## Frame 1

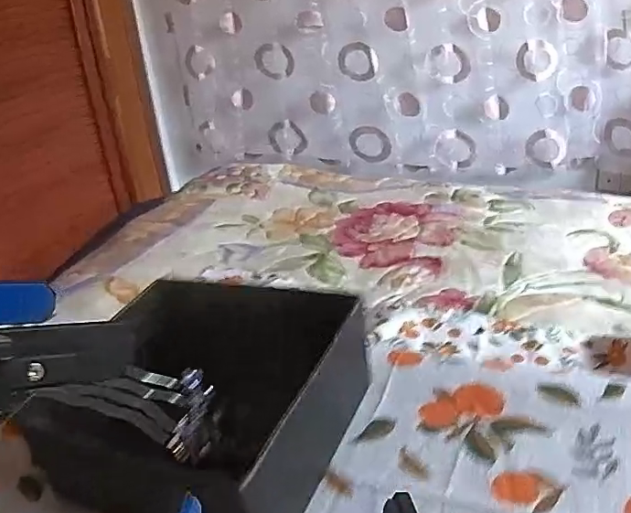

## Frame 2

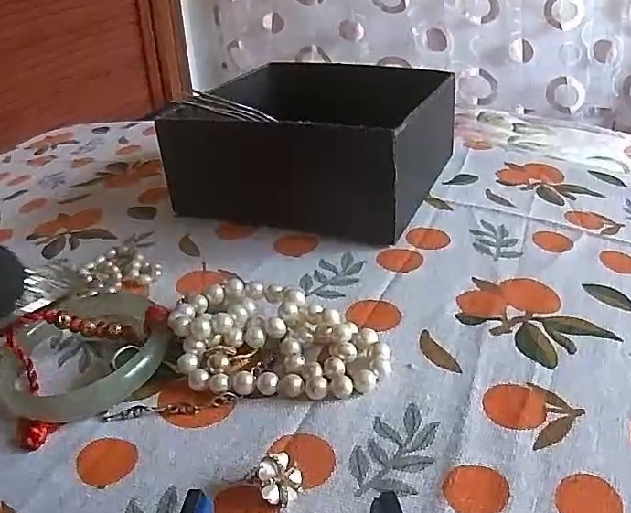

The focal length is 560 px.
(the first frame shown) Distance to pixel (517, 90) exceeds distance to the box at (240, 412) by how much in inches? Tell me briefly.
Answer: Around 61.6 in deeper.
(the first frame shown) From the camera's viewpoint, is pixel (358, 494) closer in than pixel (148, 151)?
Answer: Yes
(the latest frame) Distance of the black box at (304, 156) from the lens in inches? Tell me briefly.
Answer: Roughly 10.0 in.
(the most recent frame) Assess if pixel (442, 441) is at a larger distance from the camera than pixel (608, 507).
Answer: Yes
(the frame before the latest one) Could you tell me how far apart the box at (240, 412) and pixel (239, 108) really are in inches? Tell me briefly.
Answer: About 81.9 in apart.
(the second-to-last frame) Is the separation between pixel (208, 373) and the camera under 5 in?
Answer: No
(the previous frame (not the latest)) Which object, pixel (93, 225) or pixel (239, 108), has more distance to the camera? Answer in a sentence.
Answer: I'd go with pixel (239, 108).
